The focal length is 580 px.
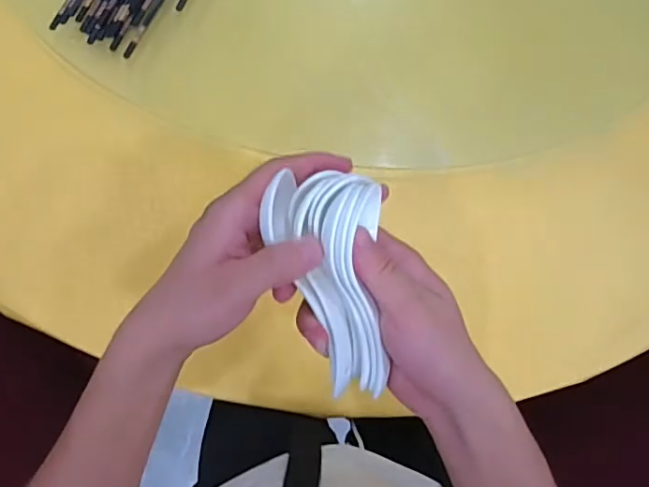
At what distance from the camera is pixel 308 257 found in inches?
11.75

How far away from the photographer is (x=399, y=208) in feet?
1.911

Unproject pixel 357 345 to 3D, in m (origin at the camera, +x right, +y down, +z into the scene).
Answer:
(0.019, 0.059, 0.335)

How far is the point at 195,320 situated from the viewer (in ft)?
0.986

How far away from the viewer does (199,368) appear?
60.6 centimetres

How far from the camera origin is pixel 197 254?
311 millimetres

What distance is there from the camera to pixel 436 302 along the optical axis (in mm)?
310

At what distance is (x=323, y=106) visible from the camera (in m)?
0.577

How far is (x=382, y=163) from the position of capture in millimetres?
585

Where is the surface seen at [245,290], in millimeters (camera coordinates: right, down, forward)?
(-40, 24, 293)

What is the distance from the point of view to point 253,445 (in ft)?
2.015
